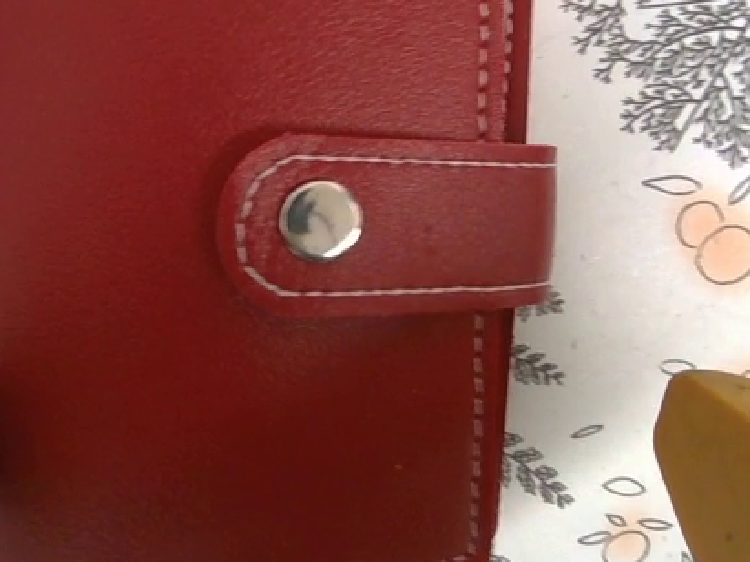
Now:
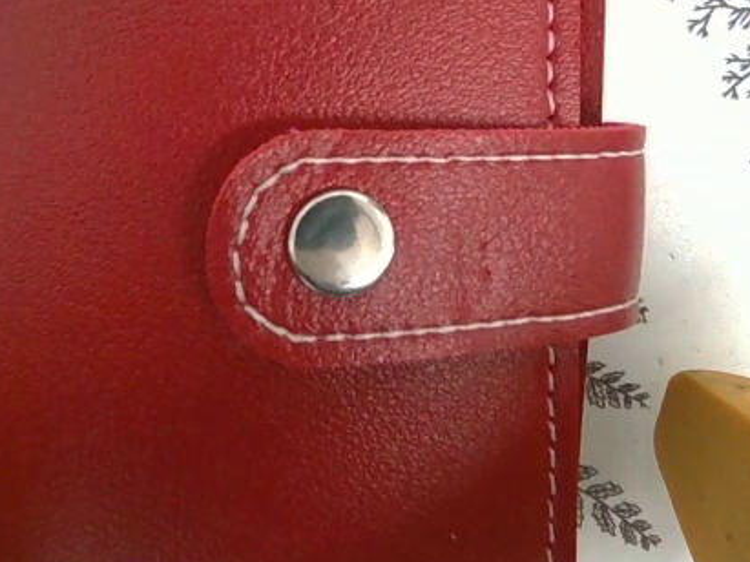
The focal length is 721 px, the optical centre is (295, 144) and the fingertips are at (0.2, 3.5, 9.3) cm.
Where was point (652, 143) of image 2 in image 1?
[563, 162]
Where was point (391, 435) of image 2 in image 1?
[358, 377]
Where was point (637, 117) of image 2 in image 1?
[555, 144]
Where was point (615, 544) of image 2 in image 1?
[536, 503]
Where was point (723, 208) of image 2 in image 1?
[622, 220]
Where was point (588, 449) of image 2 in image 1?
[515, 418]
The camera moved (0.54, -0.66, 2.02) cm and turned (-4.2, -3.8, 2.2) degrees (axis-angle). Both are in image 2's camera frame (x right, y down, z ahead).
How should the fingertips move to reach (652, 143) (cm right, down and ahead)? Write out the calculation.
Match in image 1: (563, 162)
Lens distortion: small
Corrected for the turn = (563, 162) rotated by (4.2, 3.8, -2.2) degrees = (619, 97)
Shift in y = 97 - 143 = -46 px
Pixels from centre = 97 - 144 = -47 px
Depth = (focal length × move down - pixels from centre × move ahead) / shift = (721 × (-0.66) - (-47) × 2.02) / (-46) = (-475.86 - (-94.94)) / (-46) = -380.92 / (-46) = 8.3 cm
Right of the camera = (x - centre x) × depth / focal length = (652 - 295) × 8.3 / 721 = 4.1 cm
Down from the camera = (y - centre y) × depth / focal length = (143 - 144) × 8.3 / 721 = 0.0 cm
Offset = (right, down, depth) - fingertips = (4.1, 0.0, 8.3) - (0.2, 3.5, 9.3) = (3.9, -3.5, -1.0) cm
Between the fingers? no
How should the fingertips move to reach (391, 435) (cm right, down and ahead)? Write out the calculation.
Match in image 1: (358, 377)
Lens distortion: small
Corrected for the turn = (358, 377) rotated by (4.2, 3.8, -2.2) degrees = (413, 318)
Shift in y = 318 - 435 = -117 px
Pixels from centre = 318 - 144 = 174 px
Depth = (focal length × move down - pixels from centre × move ahead) / shift = (721 × (-0.66) - 174 × 2.02) / (-117) = (-475.86 - 351.48) / (-117) = -827.34 / (-117) = 7.1 cm
Right of the camera = (x - centre x) × depth / focal length = (391 - 295) × 7.1 / 721 = 0.9 cm
Down from the camera = (y - centre y) × depth / focal length = (435 - 144) × 7.1 / 721 = 2.9 cm
Offset = (right, down, depth) - fingertips = (0.9, 2.9, 7.1) - (0.2, 3.5, 9.3) = (0.7, -0.6, -2.2) cm
Between the fingers? maybe
